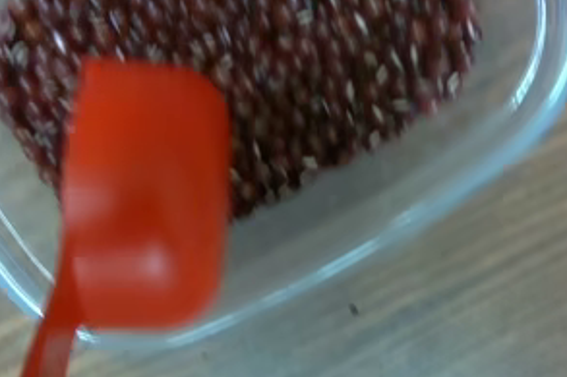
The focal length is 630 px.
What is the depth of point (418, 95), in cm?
18.4
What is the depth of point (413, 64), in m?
0.183
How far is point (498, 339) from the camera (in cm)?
24.8
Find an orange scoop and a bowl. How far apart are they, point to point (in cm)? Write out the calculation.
Orange scoop: pixel (146, 169), depth ~ 14.2 cm
Bowl: pixel (374, 200), depth ~ 23.0 cm
Difference in the image plane ~ 6.9 cm
Depth difference = 23.0 - 14.2 = 8.8 cm
Straight-line distance = sqrt(difference in the image plane**2 + depth difference**2) = sqrt(6.9**2 + 8.8**2) = 11.2 cm
